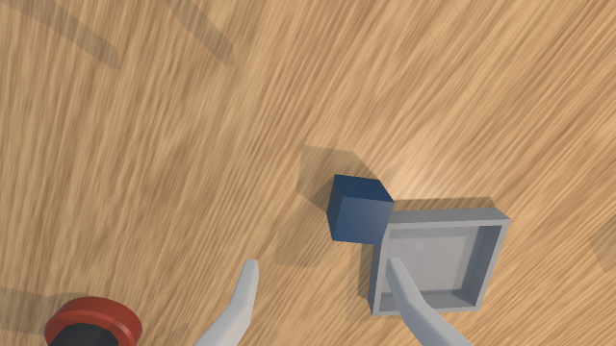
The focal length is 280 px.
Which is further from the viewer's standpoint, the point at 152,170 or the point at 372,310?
the point at 372,310

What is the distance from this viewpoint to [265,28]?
204 mm

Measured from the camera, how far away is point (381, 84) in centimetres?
22.5

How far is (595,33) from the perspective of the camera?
0.22 m

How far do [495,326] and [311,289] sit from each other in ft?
0.82

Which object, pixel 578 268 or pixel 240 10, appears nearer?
pixel 240 10

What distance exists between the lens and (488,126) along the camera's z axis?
0.805 ft

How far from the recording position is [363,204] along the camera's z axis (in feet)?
0.72

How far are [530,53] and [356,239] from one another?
0.674 ft

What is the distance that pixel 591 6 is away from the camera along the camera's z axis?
211 mm

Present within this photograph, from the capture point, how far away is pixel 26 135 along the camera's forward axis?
225mm

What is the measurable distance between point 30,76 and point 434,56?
30.8 cm

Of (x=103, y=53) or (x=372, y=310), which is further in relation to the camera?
(x=372, y=310)

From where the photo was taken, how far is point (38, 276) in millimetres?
282

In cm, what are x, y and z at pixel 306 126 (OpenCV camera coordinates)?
(-0.1, -4.0, 23.6)

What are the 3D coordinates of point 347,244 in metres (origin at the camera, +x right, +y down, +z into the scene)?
(0.042, 0.075, 0.289)

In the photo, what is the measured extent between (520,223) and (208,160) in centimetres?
32.0
